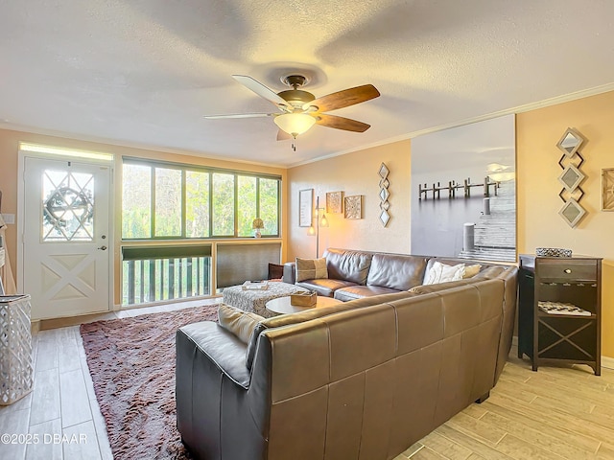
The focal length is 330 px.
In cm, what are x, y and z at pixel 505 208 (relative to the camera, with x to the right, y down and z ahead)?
(206, -22, 340)

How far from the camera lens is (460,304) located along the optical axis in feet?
6.04

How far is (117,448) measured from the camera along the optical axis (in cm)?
179

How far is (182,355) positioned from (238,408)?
61 centimetres

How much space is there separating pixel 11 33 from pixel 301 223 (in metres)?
4.60

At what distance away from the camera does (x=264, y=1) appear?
1.72 meters

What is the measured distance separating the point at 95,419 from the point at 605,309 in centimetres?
406

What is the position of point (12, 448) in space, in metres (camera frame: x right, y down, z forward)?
(-1.62, 1.20, 1.80)

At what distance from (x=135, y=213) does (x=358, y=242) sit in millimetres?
3379

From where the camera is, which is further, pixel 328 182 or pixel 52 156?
pixel 328 182

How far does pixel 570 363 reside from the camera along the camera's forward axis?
9.28 ft

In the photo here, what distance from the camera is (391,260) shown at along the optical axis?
422 cm

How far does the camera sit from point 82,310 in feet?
14.6

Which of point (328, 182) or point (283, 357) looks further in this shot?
point (328, 182)

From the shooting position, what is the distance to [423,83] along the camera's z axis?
9.03 feet

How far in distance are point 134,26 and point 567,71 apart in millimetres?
3086

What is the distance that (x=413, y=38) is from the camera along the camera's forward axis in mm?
2082

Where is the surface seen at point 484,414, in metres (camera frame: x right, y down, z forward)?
(1.16, 1.20, 2.12)

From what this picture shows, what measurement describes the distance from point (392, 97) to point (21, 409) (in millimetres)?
3728

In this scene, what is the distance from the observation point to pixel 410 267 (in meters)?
3.99

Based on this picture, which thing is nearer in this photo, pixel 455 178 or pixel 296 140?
pixel 455 178

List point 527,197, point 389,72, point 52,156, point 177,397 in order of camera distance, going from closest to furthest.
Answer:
point 177,397 → point 389,72 → point 527,197 → point 52,156

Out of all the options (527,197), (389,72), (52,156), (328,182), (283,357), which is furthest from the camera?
(328,182)
